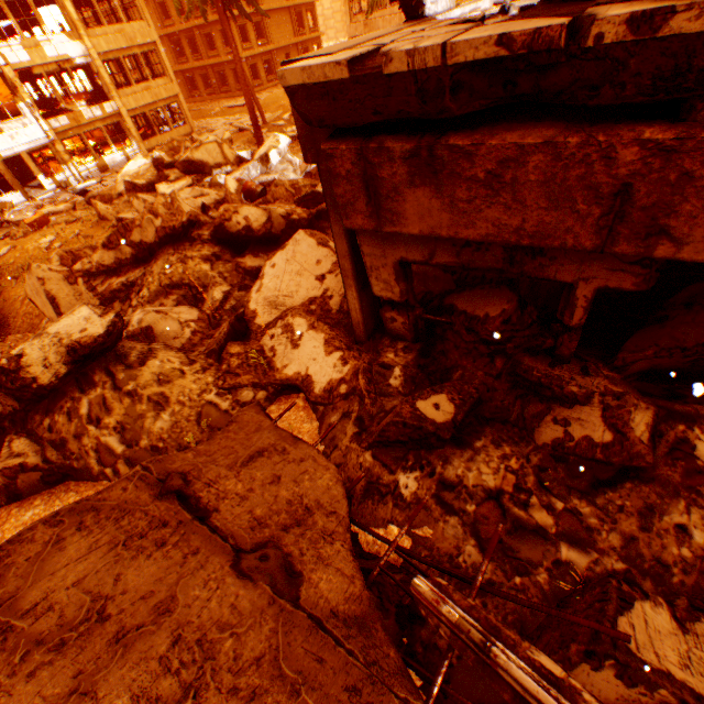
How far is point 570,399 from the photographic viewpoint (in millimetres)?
3078

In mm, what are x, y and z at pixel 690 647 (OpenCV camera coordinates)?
(1866, 1629, 1941)

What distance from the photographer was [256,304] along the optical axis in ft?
17.4

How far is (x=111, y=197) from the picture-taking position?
46.3 ft

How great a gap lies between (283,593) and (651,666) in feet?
6.45

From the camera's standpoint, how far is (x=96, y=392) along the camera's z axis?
408cm

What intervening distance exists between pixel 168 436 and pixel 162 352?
44.9 inches

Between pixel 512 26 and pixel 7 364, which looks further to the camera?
pixel 7 364

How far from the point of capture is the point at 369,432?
345 cm

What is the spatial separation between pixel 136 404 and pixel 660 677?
476 cm

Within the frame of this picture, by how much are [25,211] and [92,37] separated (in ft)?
40.5

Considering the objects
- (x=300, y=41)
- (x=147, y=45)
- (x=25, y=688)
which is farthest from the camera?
(x=300, y=41)

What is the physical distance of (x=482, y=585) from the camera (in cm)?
199

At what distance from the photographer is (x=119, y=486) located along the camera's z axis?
97.4 inches

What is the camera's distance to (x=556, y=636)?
2.11 m

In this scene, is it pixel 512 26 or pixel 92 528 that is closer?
pixel 512 26

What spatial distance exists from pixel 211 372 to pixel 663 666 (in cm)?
455

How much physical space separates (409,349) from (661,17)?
2975 millimetres

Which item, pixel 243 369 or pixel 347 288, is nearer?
pixel 347 288

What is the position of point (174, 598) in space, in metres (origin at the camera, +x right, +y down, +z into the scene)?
(-0.92, 1.28, 1.83)

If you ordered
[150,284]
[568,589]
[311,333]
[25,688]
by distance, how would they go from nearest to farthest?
[25,688] < [568,589] < [311,333] < [150,284]

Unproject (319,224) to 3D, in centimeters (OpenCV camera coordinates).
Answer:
(-74, -290, 802)

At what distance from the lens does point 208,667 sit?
1584 mm
